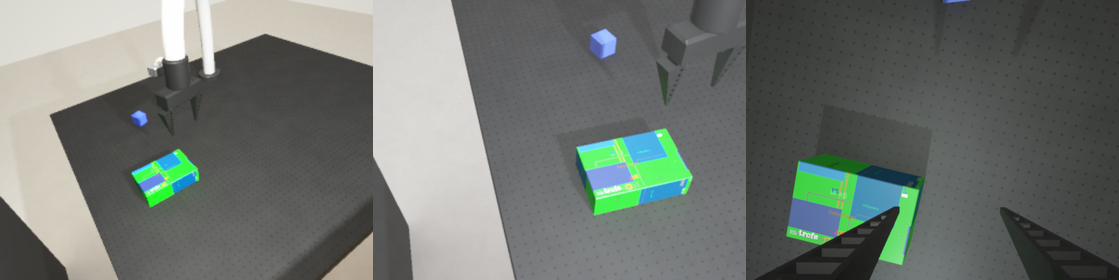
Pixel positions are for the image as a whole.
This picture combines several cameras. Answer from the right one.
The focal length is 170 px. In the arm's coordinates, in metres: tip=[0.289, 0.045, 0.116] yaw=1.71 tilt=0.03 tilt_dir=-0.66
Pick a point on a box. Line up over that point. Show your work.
Box: at (852, 201)
Where the gripper would land: (951, 174)
Error right in the picture: about -0.112 m
Error up in the picture: about -0.020 m
Picture right, in the arm's axes = (cos(yaw), sin(yaw)) = (cos(1.71), sin(1.71)) = (-0.139, 0.990)
Picture up, in the arm's axes = (-sin(yaw), cos(yaw)) = (-0.990, -0.139)
Move = error right * picture right + error up * picture up = -0.112 * (-0.139, 0.990) + (-0.020) * (-0.990, -0.139) = (0.035, -0.108) m
Target = tip + move = (0.289, 0.045) + (0.035, -0.108) = (0.324, -0.063) m
Distance to move = sqrt(0.035^2 + (-0.108)^2) = 0.114 m
Already lined up (within 0.02 m)? 0.114 >= 0.02, so no
